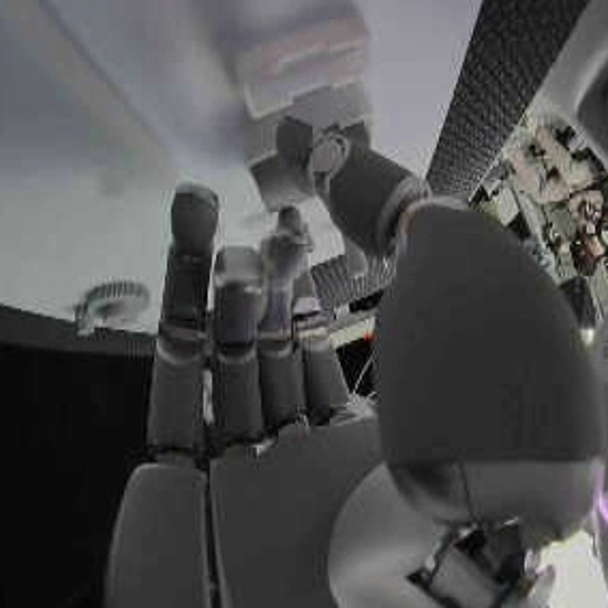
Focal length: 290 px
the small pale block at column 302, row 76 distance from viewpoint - 0.106 m
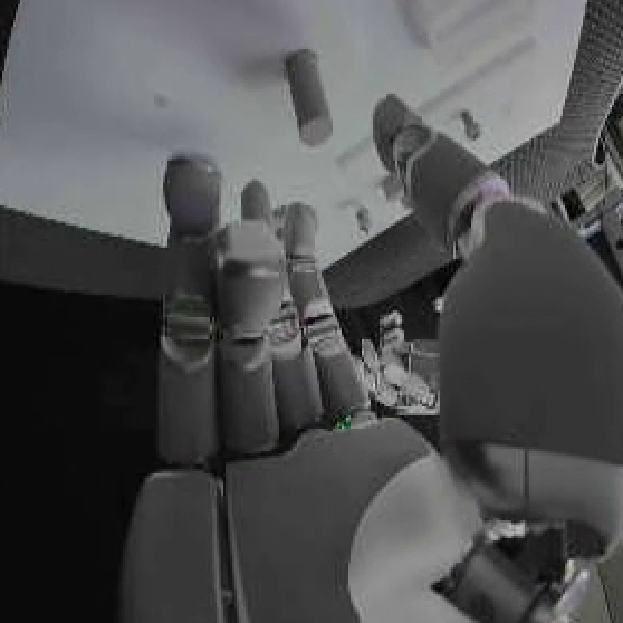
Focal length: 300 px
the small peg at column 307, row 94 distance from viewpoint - 0.117 m
